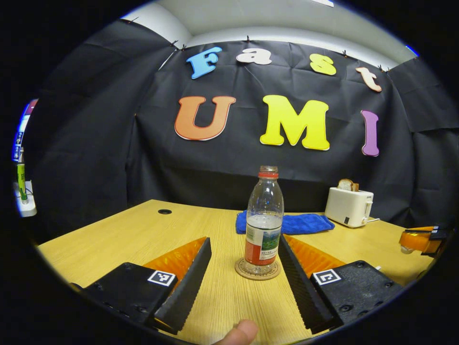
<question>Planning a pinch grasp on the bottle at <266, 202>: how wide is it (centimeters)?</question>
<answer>~5.0 cm</answer>
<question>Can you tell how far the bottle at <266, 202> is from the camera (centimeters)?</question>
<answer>~19.9 cm</answer>
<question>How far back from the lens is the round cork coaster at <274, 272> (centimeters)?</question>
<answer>~21.6 cm</answer>
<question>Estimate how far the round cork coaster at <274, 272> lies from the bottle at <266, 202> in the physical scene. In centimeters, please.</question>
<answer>~15.9 cm</answer>
